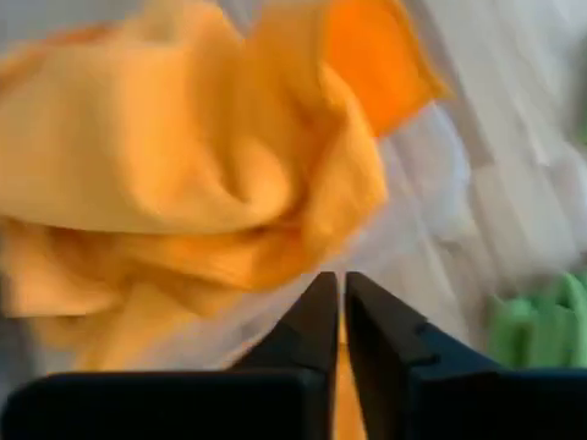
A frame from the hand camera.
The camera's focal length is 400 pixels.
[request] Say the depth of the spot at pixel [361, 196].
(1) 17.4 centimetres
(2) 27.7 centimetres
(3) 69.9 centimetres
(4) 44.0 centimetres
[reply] 1
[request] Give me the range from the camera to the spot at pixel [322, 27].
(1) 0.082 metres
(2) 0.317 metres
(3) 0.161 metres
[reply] 3
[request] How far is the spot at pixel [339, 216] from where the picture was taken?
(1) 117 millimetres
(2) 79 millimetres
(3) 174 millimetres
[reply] 3
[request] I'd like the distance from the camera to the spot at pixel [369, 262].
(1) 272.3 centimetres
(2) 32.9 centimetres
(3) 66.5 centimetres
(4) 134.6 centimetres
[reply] 2
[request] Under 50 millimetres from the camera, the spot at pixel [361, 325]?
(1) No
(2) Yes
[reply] 1
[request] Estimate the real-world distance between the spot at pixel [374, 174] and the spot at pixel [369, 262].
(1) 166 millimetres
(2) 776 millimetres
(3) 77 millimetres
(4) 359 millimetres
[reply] 1
